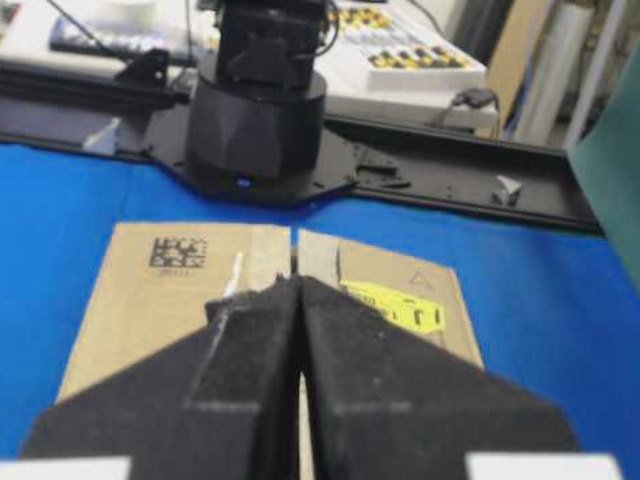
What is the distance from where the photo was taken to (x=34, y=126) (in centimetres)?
85.9

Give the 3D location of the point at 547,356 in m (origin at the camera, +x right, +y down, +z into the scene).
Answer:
(0.174, 0.089, 0.671)

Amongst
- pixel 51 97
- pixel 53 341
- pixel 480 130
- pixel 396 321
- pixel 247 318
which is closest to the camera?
pixel 247 318

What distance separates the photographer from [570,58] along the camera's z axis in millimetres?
2826

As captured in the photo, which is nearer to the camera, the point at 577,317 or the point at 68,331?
the point at 68,331

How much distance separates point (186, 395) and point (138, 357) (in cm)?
32.3

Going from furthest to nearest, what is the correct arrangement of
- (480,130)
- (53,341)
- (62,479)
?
(480,130) > (53,341) > (62,479)

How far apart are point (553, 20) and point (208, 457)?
2898 mm

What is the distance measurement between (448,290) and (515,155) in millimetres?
507

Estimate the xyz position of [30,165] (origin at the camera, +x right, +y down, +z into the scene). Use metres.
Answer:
(-0.262, -0.068, 0.787)

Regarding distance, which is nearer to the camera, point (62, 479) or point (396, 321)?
point (62, 479)

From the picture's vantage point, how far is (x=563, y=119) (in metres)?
3.060

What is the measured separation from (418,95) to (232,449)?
1.206 m

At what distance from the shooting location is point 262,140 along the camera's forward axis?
782mm

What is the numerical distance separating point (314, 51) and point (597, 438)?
385mm

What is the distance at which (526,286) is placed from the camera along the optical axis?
758 mm

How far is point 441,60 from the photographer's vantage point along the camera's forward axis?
1320 mm

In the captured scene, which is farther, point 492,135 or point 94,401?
point 492,135

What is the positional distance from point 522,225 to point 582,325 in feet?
0.539

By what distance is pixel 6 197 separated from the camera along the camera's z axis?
2.396 ft

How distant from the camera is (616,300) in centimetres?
76.6

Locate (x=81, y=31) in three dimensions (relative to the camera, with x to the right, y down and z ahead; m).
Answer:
(-0.322, -0.281, 1.183)

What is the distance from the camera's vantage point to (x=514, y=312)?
71.7 cm
